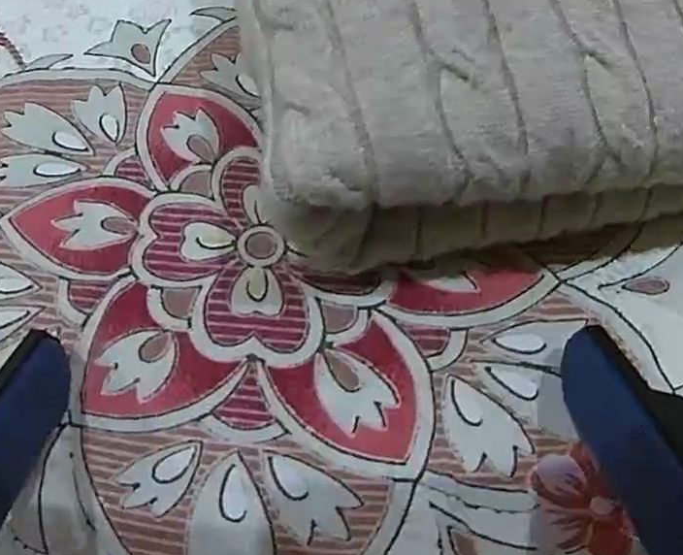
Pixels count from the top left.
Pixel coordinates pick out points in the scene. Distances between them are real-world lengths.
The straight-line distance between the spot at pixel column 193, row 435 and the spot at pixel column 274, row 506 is 2.1 centimeters.
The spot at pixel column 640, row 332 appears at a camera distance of 12.2 centimeters.
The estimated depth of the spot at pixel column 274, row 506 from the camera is 10.5 centimeters.
